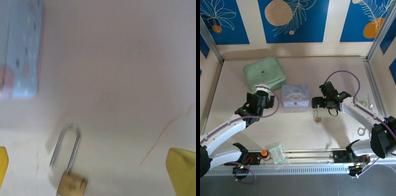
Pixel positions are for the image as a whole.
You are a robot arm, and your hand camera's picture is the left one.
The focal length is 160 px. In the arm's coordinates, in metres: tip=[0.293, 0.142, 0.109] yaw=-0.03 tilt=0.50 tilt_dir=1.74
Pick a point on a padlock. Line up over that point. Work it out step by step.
Padlock: pixel (72, 184)
Where the gripper would land: (96, 128)
Offset right in the image ≈ -0.027 m
Offset up in the image ≈ -0.064 m
Image right, in the arm's axes = (cos(yaw), sin(yaw)) = (cos(-0.03), sin(-0.03)) = (1.000, -0.030)
Image up, in the arm's axes = (-sin(yaw), cos(yaw)) = (0.030, 1.000)
Move = offset right × image right + offset up × image up = -0.027 × (1.000, -0.030) + (-0.064) × (0.030, 1.000) = (-0.029, -0.063) m
New position = tip + move = (0.293, 0.142) + (-0.029, -0.063) = (0.264, 0.079) m
Distance to move = √((-0.029)² + (-0.063)²) = 0.069 m
Lined up before the move (within 0.02 m)? 0.069 ≥ 0.02, so no
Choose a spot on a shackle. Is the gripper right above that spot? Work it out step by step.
Shackle: pixel (65, 143)
Where the gripper would land: (96, 128)
Offset right in the image ≈ -0.036 m
Offset up in the image ≈ -0.018 m
Image right, in the arm's axes = (cos(yaw), sin(yaw)) = (cos(-0.03), sin(-0.03)) = (1.000, -0.030)
Image up, in the arm's axes = (-sin(yaw), cos(yaw)) = (0.030, 1.000)
Move = offset right × image right + offset up × image up = -0.036 × (1.000, -0.030) + (-0.018) × (0.030, 1.000) = (-0.037, -0.017) m
New position = tip + move = (0.293, 0.142) + (-0.037, -0.017) = (0.256, 0.125) m
Distance to move = √((-0.037)² + (-0.017)²) = 0.041 m
Lined up (within 0.02 m)? 0.041 ≥ 0.02, so no
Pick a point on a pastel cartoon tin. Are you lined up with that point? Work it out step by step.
Pastel cartoon tin: pixel (0, 49)
Where the gripper would land: (96, 128)
Offset right in the image ≈ -0.072 m
Offset up in the image ≈ 0.073 m
Image right, in the arm's axes = (cos(yaw), sin(yaw)) = (cos(-0.03), sin(-0.03)) = (1.000, -0.030)
Image up, in the arm's axes = (-sin(yaw), cos(yaw)) = (0.030, 1.000)
Move = offset right × image right + offset up × image up = -0.072 × (1.000, -0.030) + 0.073 × (0.030, 1.000) = (-0.070, 0.075) m
New position = tip + move = (0.293, 0.142) + (-0.070, 0.075) = (0.223, 0.217) m
Distance to move = √((-0.070)² + 0.075²) = 0.103 m
Lined up (within 0.02 m)? 0.103 ≥ 0.02, so no
